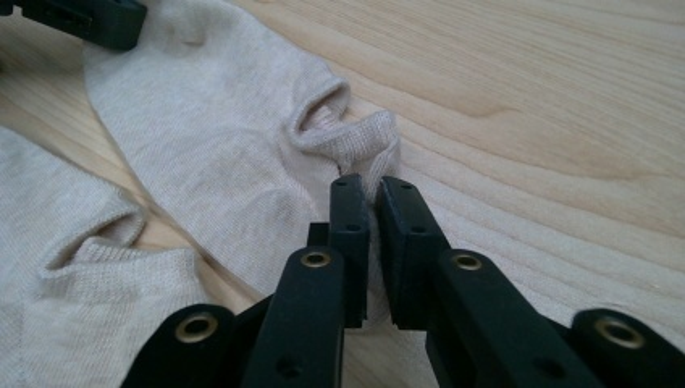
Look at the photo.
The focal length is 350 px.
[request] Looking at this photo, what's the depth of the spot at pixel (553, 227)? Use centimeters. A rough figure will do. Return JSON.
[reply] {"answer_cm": 11}
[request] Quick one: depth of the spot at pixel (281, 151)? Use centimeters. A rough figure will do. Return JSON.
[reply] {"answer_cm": 11}
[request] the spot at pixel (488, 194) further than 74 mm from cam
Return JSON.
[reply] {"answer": true}
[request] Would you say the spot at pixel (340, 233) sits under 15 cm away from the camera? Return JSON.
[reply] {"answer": true}
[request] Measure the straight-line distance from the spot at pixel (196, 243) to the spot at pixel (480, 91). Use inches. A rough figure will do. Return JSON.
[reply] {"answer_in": 5}
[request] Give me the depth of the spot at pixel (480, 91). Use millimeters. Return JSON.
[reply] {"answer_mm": 144}
